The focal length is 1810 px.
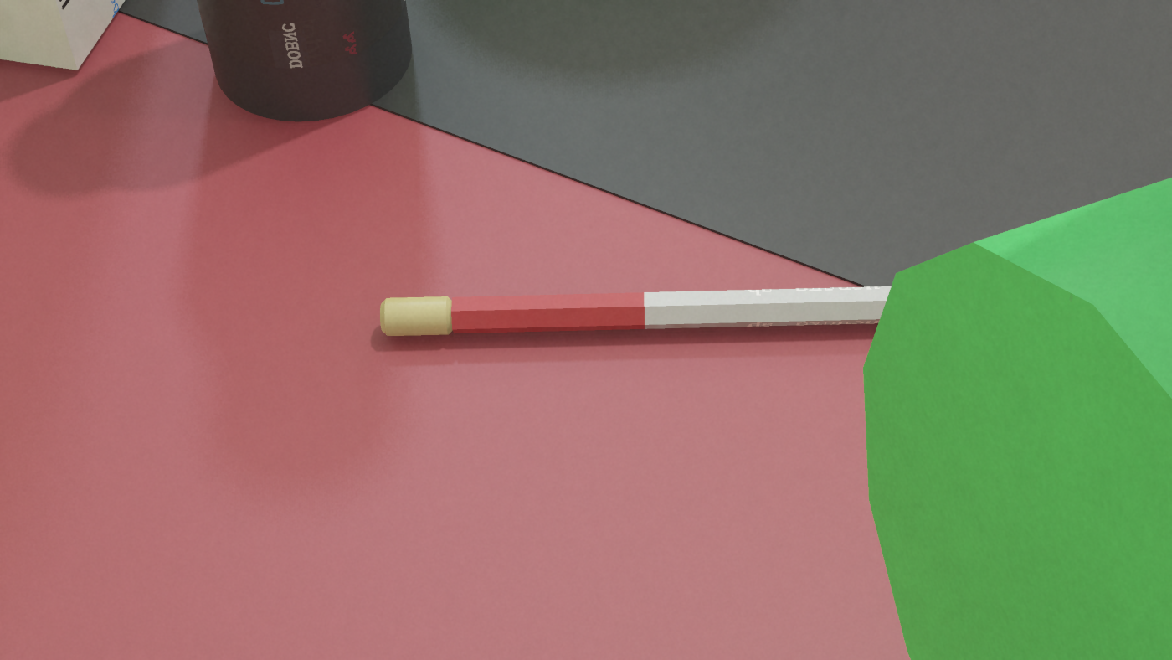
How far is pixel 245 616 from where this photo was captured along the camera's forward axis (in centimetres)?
30.9

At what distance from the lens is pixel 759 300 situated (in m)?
0.344

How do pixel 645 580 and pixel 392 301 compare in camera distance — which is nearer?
pixel 645 580

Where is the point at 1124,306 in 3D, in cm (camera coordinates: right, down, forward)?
(4.2, -0.2, 14.0)

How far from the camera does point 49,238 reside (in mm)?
374

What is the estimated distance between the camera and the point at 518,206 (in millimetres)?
375

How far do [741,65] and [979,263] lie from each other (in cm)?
25.1

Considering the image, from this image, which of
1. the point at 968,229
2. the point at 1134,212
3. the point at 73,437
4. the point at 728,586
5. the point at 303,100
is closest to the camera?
the point at 1134,212

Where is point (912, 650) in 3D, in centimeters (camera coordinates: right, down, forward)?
(3.7, 3.6, 20.2)

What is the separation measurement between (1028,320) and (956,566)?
4.0 cm

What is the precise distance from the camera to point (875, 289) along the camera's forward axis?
0.345 metres

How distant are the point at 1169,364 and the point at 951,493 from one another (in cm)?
4.5

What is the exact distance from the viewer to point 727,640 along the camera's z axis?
0.992 ft

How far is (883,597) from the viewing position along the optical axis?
0.307 meters

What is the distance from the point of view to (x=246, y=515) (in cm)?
32.4

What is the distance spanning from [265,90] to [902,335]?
0.789 feet

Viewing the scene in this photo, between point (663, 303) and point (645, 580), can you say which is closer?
point (645, 580)

